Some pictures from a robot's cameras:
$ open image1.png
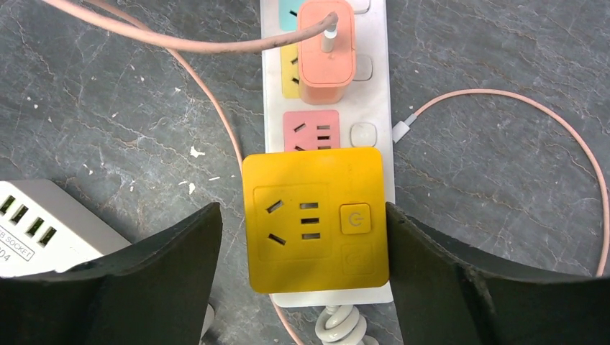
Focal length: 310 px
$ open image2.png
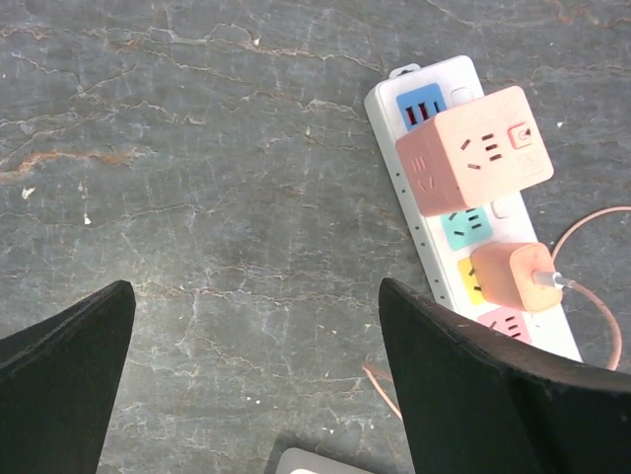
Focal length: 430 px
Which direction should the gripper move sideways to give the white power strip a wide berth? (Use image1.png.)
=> right
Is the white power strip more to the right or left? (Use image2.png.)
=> right
